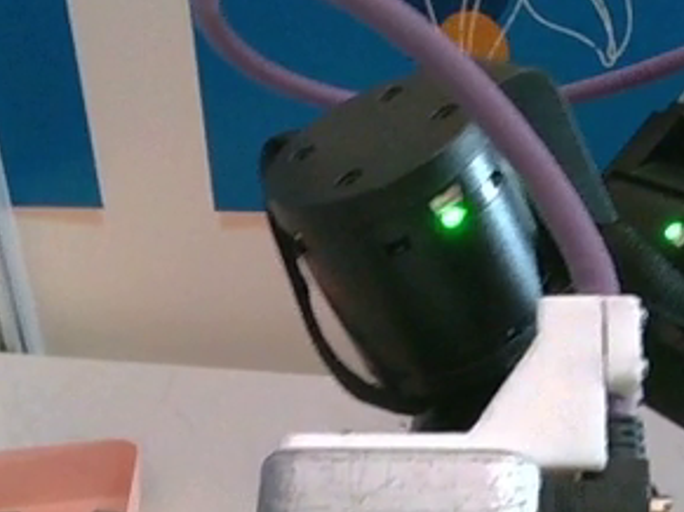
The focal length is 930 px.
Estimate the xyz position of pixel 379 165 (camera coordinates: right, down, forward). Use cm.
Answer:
(0.8, -1.9, 20.0)

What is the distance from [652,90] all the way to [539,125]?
526 millimetres

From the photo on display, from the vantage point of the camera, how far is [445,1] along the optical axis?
2.377 feet

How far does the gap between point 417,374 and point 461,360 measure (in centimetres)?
1.1

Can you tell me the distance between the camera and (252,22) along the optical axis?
2.545ft

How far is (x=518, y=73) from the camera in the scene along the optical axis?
21.0 cm

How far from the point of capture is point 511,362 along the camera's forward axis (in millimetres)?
211

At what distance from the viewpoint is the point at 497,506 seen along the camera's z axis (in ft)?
0.365

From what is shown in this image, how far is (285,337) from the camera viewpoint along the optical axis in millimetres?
861

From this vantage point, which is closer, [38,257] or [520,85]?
[520,85]

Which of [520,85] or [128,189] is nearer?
[520,85]

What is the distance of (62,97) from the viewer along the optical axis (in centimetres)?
84.5

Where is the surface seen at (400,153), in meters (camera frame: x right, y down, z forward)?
(0.013, -0.021, 0.200)

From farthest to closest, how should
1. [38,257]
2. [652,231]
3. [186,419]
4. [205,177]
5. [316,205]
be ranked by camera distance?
[38,257], [205,177], [186,419], [652,231], [316,205]

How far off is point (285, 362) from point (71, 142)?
0.279m

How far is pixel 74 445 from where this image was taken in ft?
2.059

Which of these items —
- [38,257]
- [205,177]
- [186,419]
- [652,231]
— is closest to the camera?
[652,231]

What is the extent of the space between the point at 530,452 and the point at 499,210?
8.6cm

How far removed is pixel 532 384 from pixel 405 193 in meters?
0.066

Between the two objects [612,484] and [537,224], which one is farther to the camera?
[537,224]

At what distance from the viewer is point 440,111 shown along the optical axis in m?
0.211

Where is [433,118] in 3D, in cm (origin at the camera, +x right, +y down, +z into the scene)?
(2.1, -3.0, 21.0)

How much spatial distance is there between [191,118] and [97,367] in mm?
239
